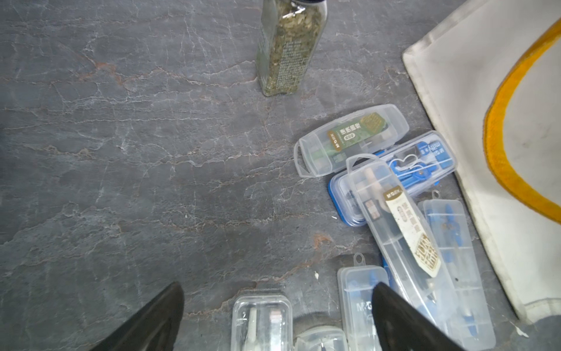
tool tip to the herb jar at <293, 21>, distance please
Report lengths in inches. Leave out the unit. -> 6
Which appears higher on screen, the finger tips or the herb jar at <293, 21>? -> the herb jar at <293, 21>
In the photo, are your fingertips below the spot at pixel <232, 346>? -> no
